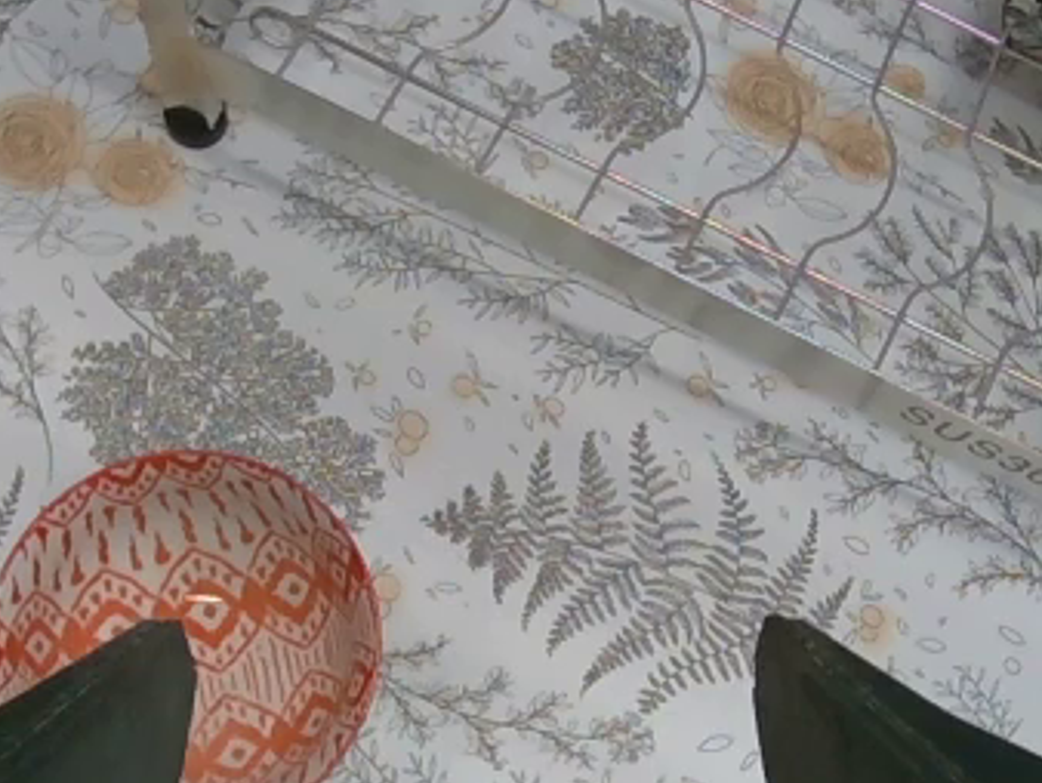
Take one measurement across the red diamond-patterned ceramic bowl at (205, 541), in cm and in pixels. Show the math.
Physical size: about 11.7 cm
Edge pixels: (42, 512), (346, 748)
Apparent size = sqrt((346 - 42)^2 + (748 - 512)^2) = 385 px
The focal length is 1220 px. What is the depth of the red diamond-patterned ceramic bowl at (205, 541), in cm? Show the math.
Depth = focal length * physical size / apparent size = 1220 * 11.7 / 385 = 37.1 cm
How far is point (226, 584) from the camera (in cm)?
41.0
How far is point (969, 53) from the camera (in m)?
0.503
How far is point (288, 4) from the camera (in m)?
0.474
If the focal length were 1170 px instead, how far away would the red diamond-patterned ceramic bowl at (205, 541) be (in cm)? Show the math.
Depth = focal length * physical size / apparent size = 1170 * 11.7 / 385 = 35.6 cm
